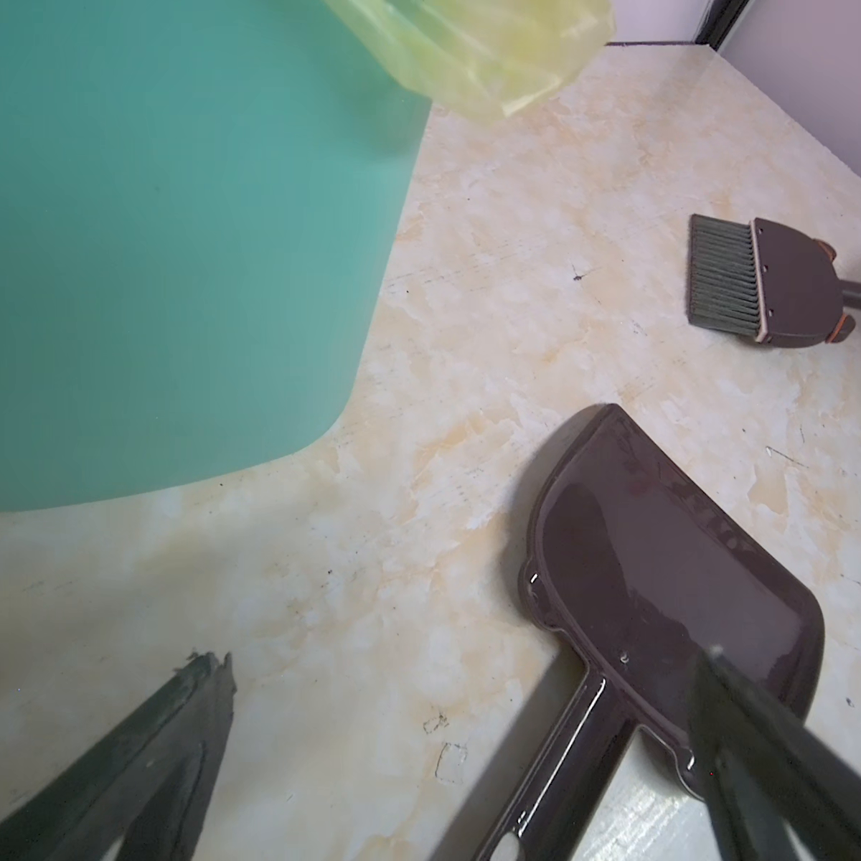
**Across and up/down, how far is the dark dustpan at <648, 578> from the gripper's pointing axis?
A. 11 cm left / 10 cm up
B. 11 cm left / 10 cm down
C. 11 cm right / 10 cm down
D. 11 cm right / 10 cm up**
C

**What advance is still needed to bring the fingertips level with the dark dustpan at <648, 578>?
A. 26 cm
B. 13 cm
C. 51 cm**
B

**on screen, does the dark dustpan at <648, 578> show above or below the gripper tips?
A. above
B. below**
A

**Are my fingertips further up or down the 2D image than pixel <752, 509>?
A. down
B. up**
A

